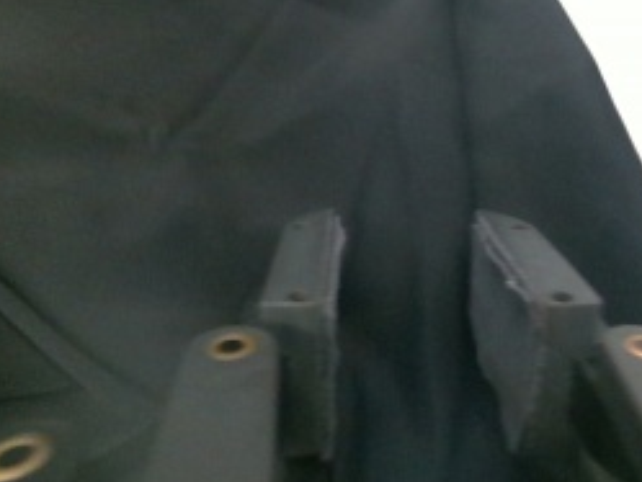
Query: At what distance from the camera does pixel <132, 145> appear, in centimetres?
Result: Around 14.9 centimetres.
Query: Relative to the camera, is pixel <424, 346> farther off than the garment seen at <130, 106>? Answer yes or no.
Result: No.
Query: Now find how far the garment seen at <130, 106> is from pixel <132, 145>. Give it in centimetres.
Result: It comes to 1.6 centimetres.
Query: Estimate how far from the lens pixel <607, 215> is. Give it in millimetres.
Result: Around 108 millimetres.
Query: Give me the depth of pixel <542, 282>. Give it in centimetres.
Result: It's about 7.5 centimetres away.
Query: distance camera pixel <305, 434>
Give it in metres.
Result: Estimated at 0.077 metres.
